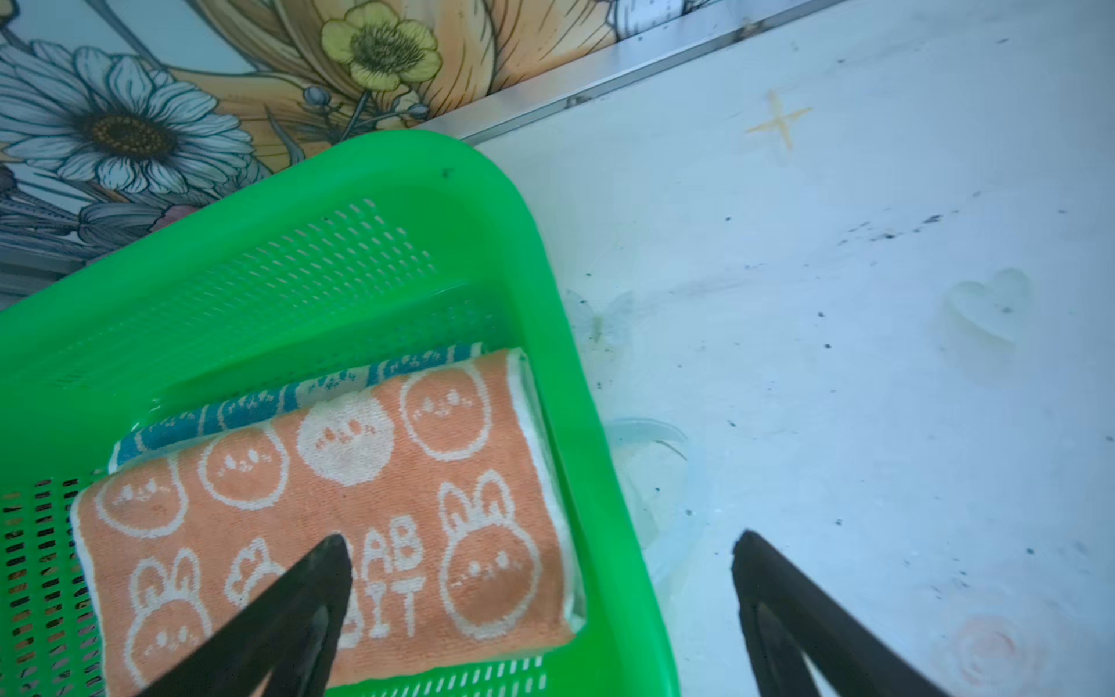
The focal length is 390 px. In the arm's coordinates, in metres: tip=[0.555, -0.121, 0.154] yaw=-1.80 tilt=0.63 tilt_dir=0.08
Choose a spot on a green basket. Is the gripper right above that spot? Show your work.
Green basket: at (421, 180)
Going straight down, the gripper lands at: (567, 509)
Error right in the image ≈ -0.057 m
Error up in the image ≈ 0.116 m
Image right, in the arm's axes = (cos(yaw), sin(yaw)) = (cos(-1.80), sin(-1.80)) = (-0.227, -0.974)
Image up, in the arm's axes = (-sin(yaw), cos(yaw)) = (0.974, -0.227)
Move = error right × image right + error up × image up = -0.057 × (-0.227, -0.974) + 0.116 × (0.974, -0.227) = (0.126, 0.029) m
Target = tip + move = (0.555, -0.121) + (0.126, 0.029) = (0.681, -0.092) m
Length of the move = √(0.126² + 0.029²) = 0.129 m
Lined up (within 0.02 m)? 0.129 ≥ 0.02, so no
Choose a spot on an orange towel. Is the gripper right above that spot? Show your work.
Orange towel: at (338, 519)
Going straight down, the gripper lands at: (567, 509)
Error right in the image ≈ -0.125 m
Error up in the image ≈ -0.022 m
Image right, in the arm's axes = (cos(yaw), sin(yaw)) = (cos(-1.80), sin(-1.80)) = (-0.227, -0.974)
Image up, in the arm's axes = (-sin(yaw), cos(yaw)) = (0.974, -0.227)
Move = error right × image right + error up × image up = -0.125 × (-0.227, -0.974) + (-0.022) × (0.974, -0.227) = (0.007, 0.127) m
Target = tip + move = (0.555, -0.121) + (0.007, 0.127) = (0.562, 0.006) m
Length of the move = √(0.007² + 0.127²) = 0.127 m
Lined up (within 0.02 m)? 0.127 ≥ 0.02, so no
